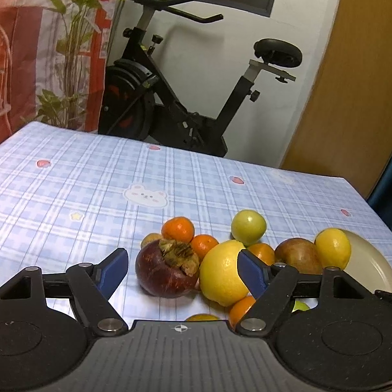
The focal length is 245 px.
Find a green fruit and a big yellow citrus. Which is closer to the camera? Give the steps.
Green fruit: at (248, 226), depth: about 28.4 cm
Big yellow citrus: at (223, 273), depth: about 20.6 cm
Compare the depths: 20.6 < 28.4
Closer to the camera: big yellow citrus
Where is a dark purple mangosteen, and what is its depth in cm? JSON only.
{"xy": [166, 269], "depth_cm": 19.9}
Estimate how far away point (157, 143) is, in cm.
124.7
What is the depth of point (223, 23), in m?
0.990
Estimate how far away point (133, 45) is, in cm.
96.5
